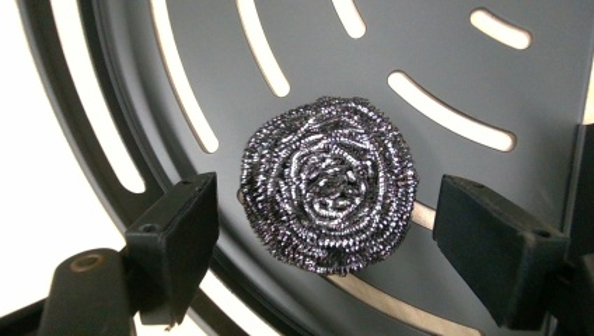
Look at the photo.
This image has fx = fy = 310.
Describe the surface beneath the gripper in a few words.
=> dark grey surface with curved slots
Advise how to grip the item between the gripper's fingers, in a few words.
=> gently, around its sides
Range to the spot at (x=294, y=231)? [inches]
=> 3.8 inches
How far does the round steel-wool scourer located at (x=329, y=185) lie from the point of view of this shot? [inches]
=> 3.7 inches
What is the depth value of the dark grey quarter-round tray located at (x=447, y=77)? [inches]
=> 5.0 inches
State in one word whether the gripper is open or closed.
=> open
